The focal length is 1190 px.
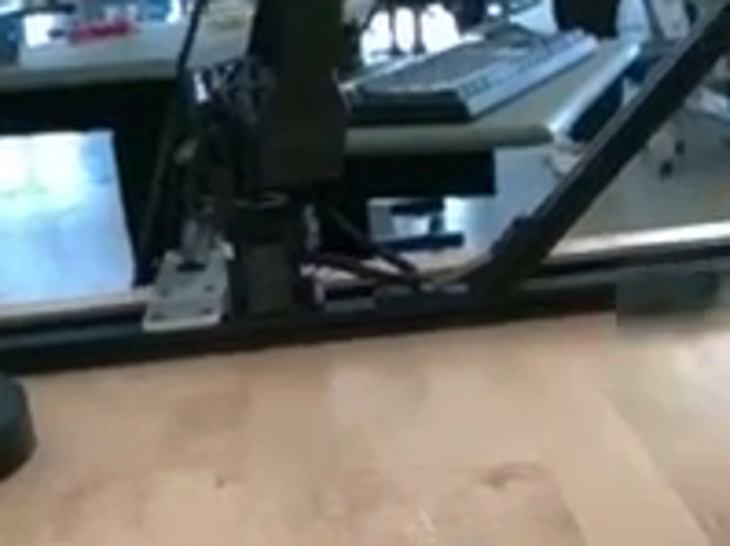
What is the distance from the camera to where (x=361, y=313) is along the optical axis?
77.0 cm

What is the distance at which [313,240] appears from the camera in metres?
0.789

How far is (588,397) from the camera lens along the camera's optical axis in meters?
0.643

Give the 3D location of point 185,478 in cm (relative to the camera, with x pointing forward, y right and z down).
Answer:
(58.5, -9.1, 10.3)

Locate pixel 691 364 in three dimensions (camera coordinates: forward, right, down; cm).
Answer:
(67.9, 18.1, 5.3)

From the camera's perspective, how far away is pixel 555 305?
778 mm

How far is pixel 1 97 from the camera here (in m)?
1.229

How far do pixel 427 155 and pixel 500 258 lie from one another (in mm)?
324

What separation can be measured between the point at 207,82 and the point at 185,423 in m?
0.224

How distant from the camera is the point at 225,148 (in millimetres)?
749

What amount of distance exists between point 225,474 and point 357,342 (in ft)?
0.654

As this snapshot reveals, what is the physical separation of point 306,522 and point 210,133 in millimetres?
310

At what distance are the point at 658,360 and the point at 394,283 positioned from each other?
0.189 metres

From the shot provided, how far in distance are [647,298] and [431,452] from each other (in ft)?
0.832

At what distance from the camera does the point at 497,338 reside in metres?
0.750

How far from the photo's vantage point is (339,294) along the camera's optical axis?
804 mm

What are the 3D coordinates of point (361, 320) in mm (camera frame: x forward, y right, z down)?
(770, -4, 32)

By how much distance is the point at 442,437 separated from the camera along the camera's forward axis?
24.01 inches
